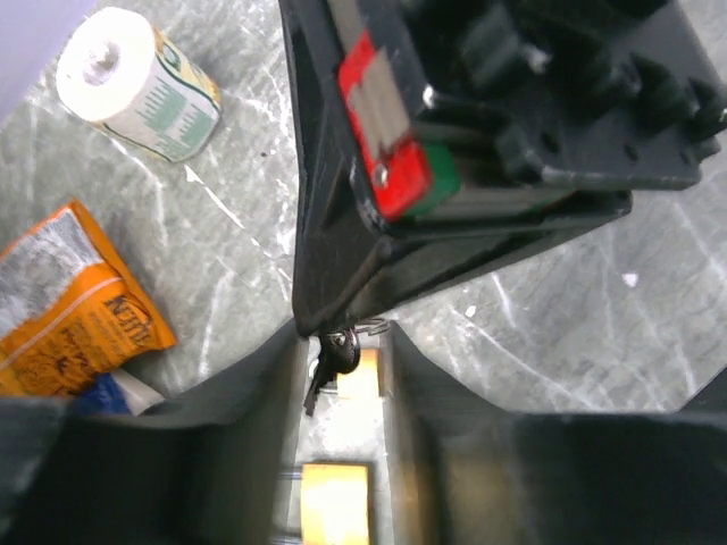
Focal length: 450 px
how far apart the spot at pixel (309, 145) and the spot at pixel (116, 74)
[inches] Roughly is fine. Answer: 13
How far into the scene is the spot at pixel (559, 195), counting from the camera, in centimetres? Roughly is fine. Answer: 6
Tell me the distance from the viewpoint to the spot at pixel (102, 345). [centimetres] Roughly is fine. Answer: 38
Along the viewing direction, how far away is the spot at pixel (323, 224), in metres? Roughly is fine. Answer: 0.11
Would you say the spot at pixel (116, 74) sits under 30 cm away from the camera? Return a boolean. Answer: false
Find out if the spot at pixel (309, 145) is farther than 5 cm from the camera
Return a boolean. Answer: true
